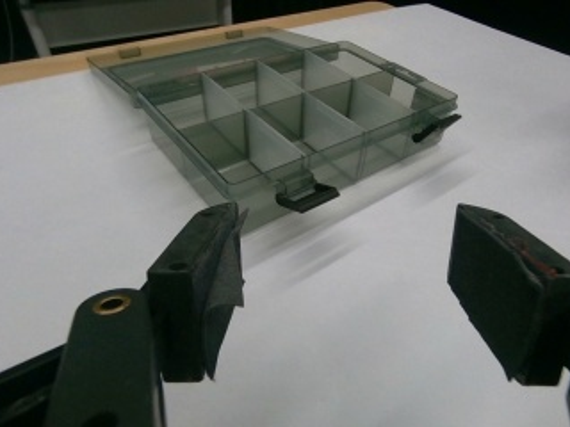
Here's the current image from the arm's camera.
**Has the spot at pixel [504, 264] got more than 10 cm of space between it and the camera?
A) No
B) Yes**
A)

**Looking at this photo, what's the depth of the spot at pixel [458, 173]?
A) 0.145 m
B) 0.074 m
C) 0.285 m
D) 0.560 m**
C)

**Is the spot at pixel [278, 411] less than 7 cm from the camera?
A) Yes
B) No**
B)

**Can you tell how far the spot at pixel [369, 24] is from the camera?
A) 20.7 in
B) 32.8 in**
A)

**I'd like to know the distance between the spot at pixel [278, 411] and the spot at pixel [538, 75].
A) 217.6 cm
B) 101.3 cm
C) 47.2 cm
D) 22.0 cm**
C)

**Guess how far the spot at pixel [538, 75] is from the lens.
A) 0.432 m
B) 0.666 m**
A)

